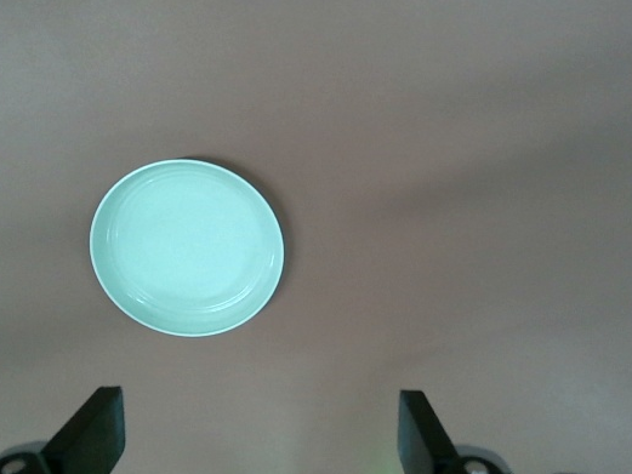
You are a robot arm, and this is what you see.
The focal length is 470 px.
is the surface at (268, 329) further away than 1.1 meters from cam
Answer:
no
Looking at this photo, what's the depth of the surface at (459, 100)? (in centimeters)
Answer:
46.3
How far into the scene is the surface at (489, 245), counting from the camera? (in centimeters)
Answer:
52.3
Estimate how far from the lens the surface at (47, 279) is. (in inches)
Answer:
19.8
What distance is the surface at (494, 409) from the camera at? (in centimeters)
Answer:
61.0
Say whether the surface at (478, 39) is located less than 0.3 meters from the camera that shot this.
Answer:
no
